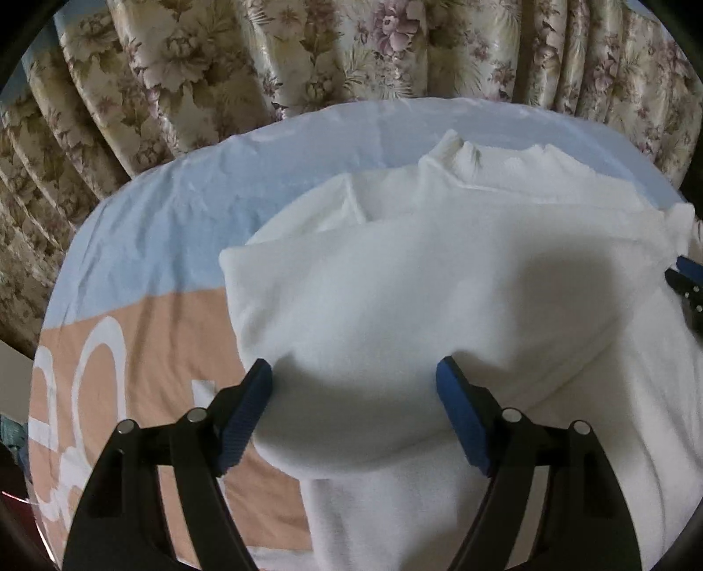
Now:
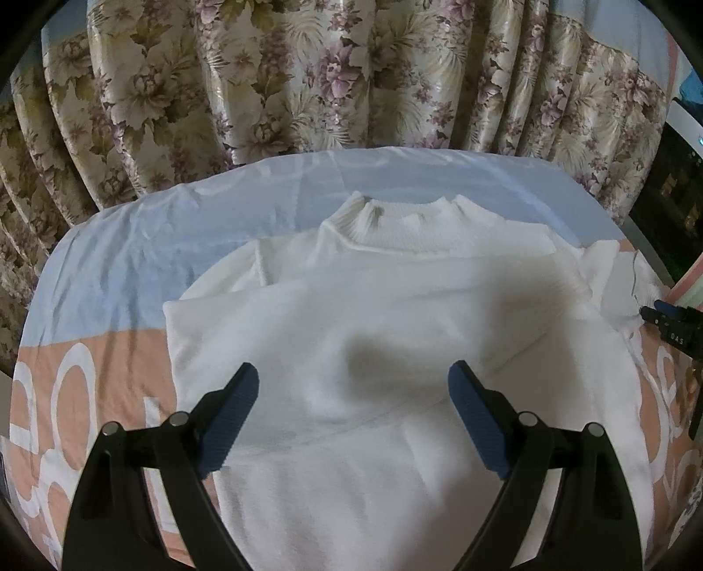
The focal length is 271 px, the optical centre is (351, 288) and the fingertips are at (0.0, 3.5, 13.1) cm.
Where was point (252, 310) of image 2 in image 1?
[352, 254]
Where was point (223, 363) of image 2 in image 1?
[321, 328]
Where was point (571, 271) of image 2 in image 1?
[661, 230]
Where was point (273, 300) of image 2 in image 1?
[382, 239]
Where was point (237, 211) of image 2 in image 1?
[308, 153]
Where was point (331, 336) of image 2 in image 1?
[470, 283]
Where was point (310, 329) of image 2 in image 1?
[442, 275]
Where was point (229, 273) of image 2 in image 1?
[314, 211]
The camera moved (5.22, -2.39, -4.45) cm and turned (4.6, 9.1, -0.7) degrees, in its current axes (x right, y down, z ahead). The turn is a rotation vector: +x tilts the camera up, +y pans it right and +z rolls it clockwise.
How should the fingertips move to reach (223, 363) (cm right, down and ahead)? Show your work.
Same point in image 1: (321, 328)
Lens distortion: too large to triangulate
Depth: about 15.8 cm
Right of the camera: about -8.4 cm
Down from the camera: about 4.9 cm
Offset = (right, down, depth) - fingertips = (-8.4, 4.9, 15.8) - (0.0, 3.5, 13.1) = (-8.4, 1.4, 2.7) cm
Between the fingers? no
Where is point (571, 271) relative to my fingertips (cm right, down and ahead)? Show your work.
Same point in image 1: (661, 230)
Lens distortion: too large to triangulate
Depth: about 21.1 cm
Right of the camera: about 22.8 cm
Down from the camera: about -1.8 cm
Offset = (right, down, depth) - fingertips = (22.8, -1.8, 21.1) - (0.0, 3.5, 13.1) = (22.8, -5.3, 8.0) cm
Between the fingers? no
